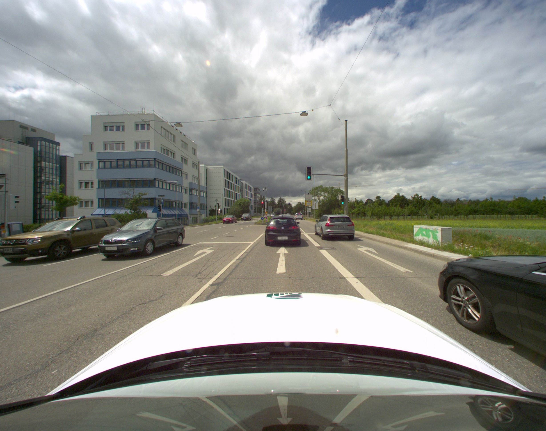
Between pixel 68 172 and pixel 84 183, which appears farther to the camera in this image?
pixel 68 172

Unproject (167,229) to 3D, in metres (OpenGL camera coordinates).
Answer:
(-4.75, -0.61, -9.98)

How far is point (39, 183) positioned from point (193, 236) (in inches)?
2295

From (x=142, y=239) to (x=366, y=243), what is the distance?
992 cm

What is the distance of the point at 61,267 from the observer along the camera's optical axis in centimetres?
691

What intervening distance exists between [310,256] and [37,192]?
6906cm

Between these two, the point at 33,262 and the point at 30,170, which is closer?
the point at 33,262

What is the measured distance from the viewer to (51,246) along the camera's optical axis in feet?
28.0

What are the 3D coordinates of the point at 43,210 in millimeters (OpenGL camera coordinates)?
(-51586, 1175, -50741)

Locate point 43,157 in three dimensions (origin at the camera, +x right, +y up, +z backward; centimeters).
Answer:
(-5178, 1289, -5071)

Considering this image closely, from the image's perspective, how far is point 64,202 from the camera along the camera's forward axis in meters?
33.2

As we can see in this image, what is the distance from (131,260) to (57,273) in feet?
6.11

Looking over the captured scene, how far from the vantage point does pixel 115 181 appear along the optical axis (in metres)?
41.6

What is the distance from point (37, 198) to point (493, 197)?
11348 cm

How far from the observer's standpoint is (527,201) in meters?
53.6

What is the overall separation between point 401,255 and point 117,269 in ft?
29.7

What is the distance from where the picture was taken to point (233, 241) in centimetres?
1207

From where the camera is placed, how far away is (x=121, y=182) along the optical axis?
136 feet

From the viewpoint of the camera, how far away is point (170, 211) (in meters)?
44.4

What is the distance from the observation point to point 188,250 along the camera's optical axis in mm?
9552

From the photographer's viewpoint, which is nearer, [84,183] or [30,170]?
[84,183]

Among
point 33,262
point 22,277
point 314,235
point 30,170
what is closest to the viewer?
point 22,277

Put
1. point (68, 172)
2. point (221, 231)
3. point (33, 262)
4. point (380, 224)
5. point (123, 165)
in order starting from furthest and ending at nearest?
point (68, 172) > point (123, 165) > point (380, 224) > point (221, 231) > point (33, 262)
